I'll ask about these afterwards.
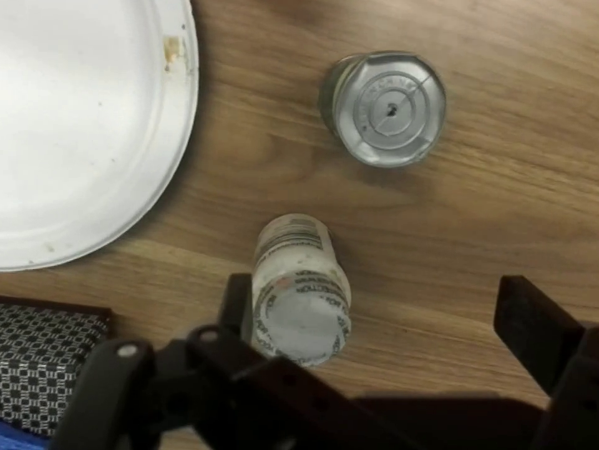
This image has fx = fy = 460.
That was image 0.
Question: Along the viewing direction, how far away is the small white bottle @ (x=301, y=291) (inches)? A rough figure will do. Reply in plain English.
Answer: The small white bottle @ (x=301, y=291) lies at roughly 7 inches from the camera.

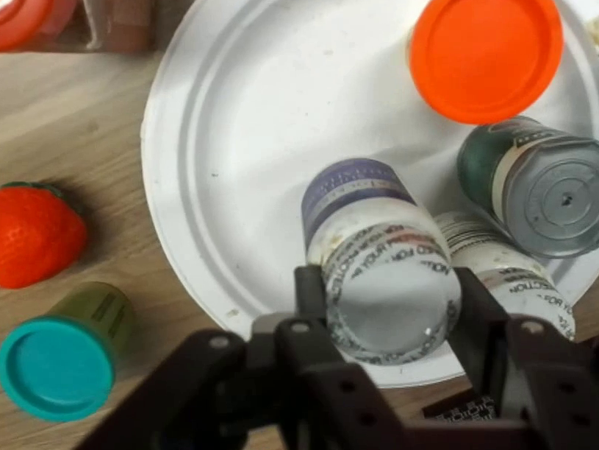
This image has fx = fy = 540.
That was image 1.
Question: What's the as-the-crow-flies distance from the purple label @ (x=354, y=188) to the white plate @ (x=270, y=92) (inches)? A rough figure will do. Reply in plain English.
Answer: The segment joining the purple label @ (x=354, y=188) and the white plate @ (x=270, y=92) has a length of 3 inches.

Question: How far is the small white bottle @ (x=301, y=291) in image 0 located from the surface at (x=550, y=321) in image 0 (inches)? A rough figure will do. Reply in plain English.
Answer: As the crow flies, the small white bottle @ (x=301, y=291) in image 0 to the surface at (x=550, y=321) in image 0 is 3 inches.

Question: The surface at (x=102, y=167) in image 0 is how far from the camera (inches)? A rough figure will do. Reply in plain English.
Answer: The camera's distance to the surface at (x=102, y=167) in image 0 comes out to 10 inches.

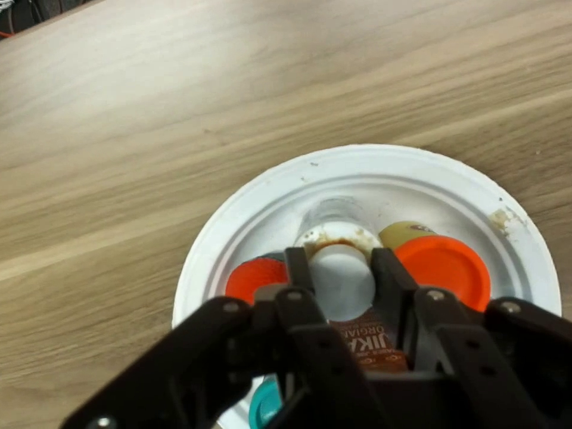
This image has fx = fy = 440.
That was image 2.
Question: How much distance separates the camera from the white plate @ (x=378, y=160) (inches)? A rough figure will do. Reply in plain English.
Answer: The image puts the white plate @ (x=378, y=160) at a depth of 9 inches.

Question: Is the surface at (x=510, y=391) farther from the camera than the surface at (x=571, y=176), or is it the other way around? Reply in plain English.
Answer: For the surface at (x=510, y=391) versus the surface at (x=571, y=176), the deeper object is the surface at (x=571, y=176).

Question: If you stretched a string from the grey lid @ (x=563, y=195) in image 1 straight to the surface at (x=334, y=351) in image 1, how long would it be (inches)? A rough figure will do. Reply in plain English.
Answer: The 3D distance between the grey lid @ (x=563, y=195) in image 1 and the surface at (x=334, y=351) in image 1 comes to 5 inches.

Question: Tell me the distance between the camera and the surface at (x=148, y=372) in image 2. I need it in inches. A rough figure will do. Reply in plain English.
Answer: Judging by eye, the surface at (x=148, y=372) in image 2 is 4 inches from the camera.

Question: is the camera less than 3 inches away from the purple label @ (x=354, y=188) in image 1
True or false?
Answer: false

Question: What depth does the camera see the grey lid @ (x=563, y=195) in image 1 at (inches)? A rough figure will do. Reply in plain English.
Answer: Looking through the camera, the grey lid @ (x=563, y=195) in image 1 is about 8 inches away.

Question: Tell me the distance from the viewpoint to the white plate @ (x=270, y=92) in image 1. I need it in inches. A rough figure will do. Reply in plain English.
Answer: The range from the camera to the white plate @ (x=270, y=92) in image 1 is 10 inches.

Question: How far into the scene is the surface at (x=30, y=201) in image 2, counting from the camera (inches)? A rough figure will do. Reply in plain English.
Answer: The surface at (x=30, y=201) in image 2 is at a depth of 10 inches.

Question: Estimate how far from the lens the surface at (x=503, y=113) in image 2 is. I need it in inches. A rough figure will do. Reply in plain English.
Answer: The camera sees the surface at (x=503, y=113) in image 2 at a depth of 9 inches.

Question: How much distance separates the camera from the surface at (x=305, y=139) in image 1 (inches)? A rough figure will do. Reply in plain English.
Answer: The z-distance from the camera to the surface at (x=305, y=139) in image 1 is 10 inches.

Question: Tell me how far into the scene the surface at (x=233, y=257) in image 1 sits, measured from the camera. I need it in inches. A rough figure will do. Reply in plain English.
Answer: The estimated depth of the surface at (x=233, y=257) in image 1 from the camera is 10 inches.

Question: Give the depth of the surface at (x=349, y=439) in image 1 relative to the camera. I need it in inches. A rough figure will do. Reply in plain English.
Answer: Along the camera's viewing axis, the surface at (x=349, y=439) in image 1 is 3 inches out.

